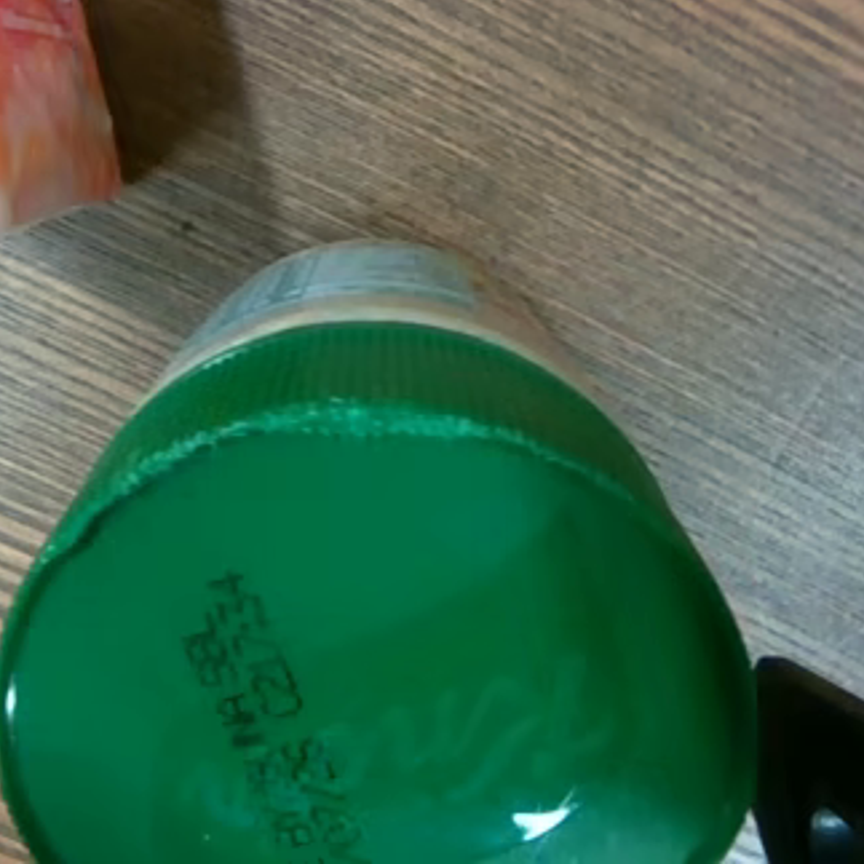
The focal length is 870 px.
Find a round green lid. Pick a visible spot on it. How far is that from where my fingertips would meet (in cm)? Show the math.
Where the fingertips would meet: at (319, 698), depth ≈ 9.5 cm
Round green lid: at (373, 651), depth ≈ 7.3 cm
Forward = object depth - fingertip depth = 7.3 - 9.5 = -2.2 cm
Right of the fingertips ≈ 0.5 cm
Down from the fingertips ≈ -1.2 cm
Distance = √(forward² + right² + down²) = √((-2.2)² + 0.5² + (-1.2)²) = 2.6 cm
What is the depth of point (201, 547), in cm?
7.1
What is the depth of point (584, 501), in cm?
7.0
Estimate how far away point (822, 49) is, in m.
0.13
